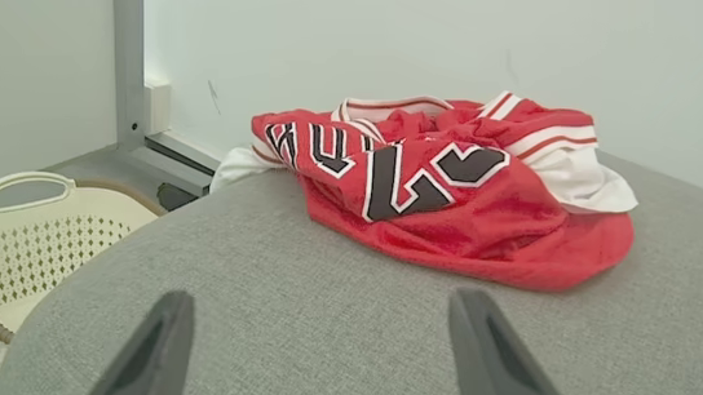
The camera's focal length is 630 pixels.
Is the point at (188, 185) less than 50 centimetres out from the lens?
Nope
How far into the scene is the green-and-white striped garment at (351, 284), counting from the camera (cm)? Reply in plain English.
I don't see the green-and-white striped garment anywhere in the frame.
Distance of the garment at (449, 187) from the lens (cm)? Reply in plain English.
Somewhere near 36.8 centimetres.
